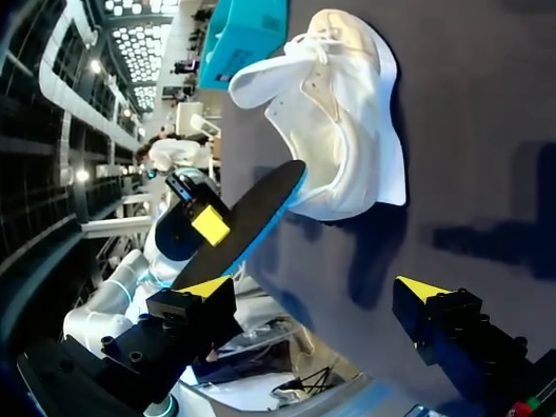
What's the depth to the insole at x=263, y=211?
17.6 cm.
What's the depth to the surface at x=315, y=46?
17.8 cm.
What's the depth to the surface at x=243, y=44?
40.6 cm.
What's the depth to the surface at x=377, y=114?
18.9 cm.
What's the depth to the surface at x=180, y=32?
526.4 cm.
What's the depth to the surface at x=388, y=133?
20.0 cm.
